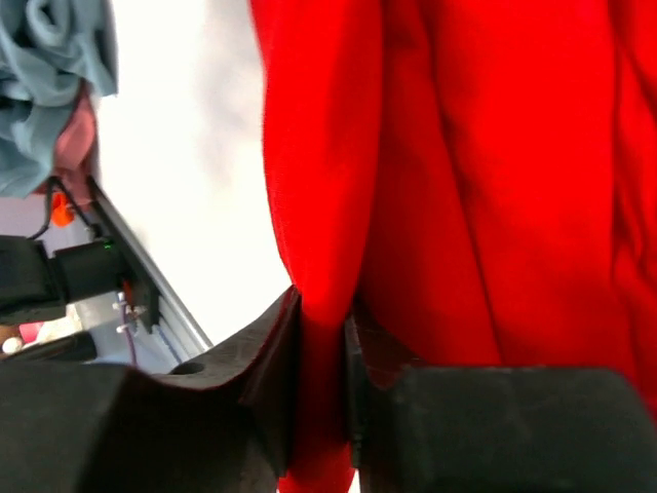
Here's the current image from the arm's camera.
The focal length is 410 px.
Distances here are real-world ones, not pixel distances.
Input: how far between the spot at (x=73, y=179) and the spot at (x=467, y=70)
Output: Close to 52.7 cm.
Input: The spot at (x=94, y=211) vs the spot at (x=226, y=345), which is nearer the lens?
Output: That's the spot at (x=226, y=345).
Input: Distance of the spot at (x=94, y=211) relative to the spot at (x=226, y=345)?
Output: 51.0 cm or so.
